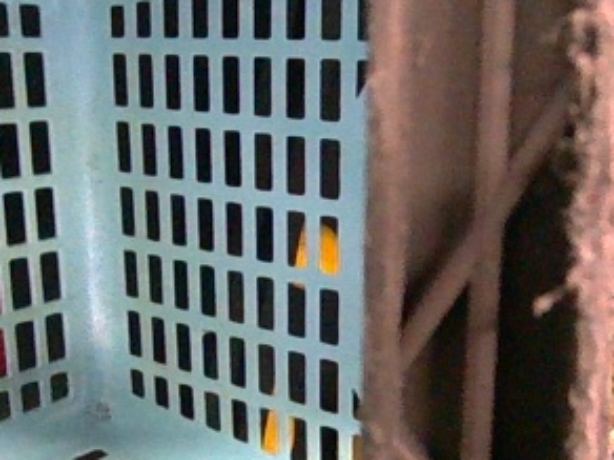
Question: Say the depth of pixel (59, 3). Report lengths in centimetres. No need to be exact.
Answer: 35 centimetres

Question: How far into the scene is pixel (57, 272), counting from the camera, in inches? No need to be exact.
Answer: 15 inches

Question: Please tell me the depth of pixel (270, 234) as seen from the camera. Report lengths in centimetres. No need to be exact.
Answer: 32 centimetres

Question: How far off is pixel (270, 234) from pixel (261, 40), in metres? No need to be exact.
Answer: 0.07 metres

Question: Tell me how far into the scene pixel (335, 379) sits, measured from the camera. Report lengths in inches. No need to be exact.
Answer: 12 inches

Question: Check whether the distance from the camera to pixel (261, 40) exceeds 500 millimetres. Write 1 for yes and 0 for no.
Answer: 0

